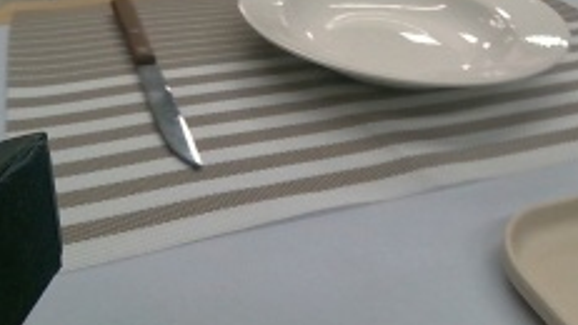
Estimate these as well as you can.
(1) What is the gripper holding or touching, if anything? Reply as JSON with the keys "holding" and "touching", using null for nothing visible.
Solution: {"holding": null, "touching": null}
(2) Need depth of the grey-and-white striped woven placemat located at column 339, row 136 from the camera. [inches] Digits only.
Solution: 11.5
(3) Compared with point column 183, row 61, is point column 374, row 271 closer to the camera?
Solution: Yes
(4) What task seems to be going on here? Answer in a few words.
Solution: Setting or clearing a table
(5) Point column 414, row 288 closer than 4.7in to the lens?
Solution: No
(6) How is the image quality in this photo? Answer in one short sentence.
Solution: The photo is somewhat soft and low in resolution, with bright reflections on the shiny surfaces.
